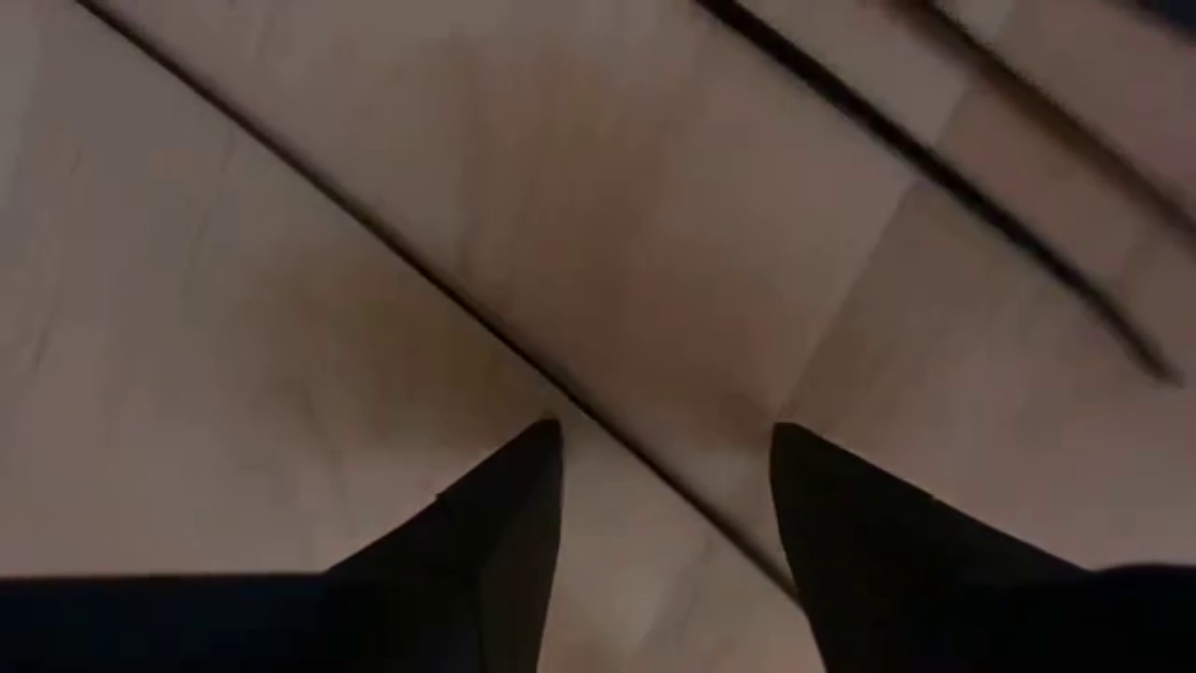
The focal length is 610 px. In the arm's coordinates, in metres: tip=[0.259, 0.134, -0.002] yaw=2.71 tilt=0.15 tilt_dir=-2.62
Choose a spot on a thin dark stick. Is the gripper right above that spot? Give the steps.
Thin dark stick: at (531, 359)
Spot straight below the gripper: (658, 435)
Offset right in the picture ≈ -0.023 m
Offset up in the picture ≈ 0.015 m
Picture right, in the arm's axes = (cos(yaw), sin(yaw)) = (cos(2.71), sin(2.71)) = (-0.908, 0.418)
Picture up, in the arm's axes = (-sin(yaw), cos(yaw)) = (-0.418, -0.908)
Move = offset right × picture right + offset up × picture up = -0.023 × (-0.908, 0.418) + 0.015 × (-0.418, -0.908) = (0.015, -0.023) m
New position = tip + move = (0.259, 0.134) + (0.015, -0.023) = (0.274, 0.111) m
Distance to move = √(0.015² + (-0.023)²) = 0.027 m
Lined up (within 0.02 m)? 0.027 ≥ 0.02, so no
